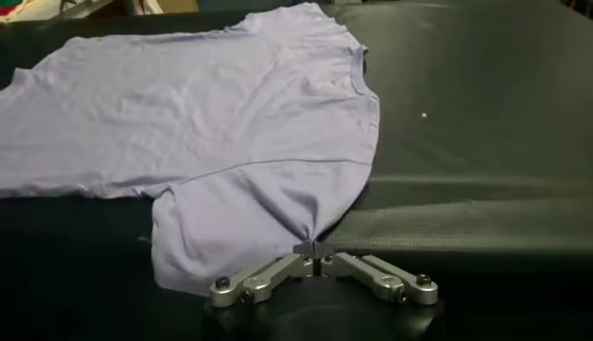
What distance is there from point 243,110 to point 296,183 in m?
0.145

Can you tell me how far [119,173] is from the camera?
30.6 centimetres

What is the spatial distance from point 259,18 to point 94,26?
1.174 ft

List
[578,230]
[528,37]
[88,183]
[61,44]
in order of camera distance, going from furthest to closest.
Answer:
1. [61,44]
2. [528,37]
3. [88,183]
4. [578,230]

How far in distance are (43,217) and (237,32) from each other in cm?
41.2

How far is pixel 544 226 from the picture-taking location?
241mm

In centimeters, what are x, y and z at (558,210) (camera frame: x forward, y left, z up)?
(25.1, -21.6, -2.9)

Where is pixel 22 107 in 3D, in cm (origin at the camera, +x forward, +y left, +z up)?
(42.0, 38.3, 9.4)

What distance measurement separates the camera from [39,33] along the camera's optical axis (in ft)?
2.044

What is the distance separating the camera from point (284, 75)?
0.428m

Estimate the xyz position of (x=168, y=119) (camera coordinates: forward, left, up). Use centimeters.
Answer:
(37.2, 15.9, 6.8)

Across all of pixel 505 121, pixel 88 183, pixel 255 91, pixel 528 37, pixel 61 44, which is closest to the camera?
pixel 88 183

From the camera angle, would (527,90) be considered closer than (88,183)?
No

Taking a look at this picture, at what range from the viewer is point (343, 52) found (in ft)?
1.529

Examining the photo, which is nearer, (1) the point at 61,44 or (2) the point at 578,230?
(2) the point at 578,230

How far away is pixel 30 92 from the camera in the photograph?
17.73 inches

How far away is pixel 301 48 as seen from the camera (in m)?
0.486

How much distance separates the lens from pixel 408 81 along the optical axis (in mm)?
411

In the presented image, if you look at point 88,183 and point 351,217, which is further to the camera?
point 88,183

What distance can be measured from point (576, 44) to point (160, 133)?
23.67 inches

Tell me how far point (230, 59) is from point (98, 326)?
1.260 feet

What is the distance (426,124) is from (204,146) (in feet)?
0.815

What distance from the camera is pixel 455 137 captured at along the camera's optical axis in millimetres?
325
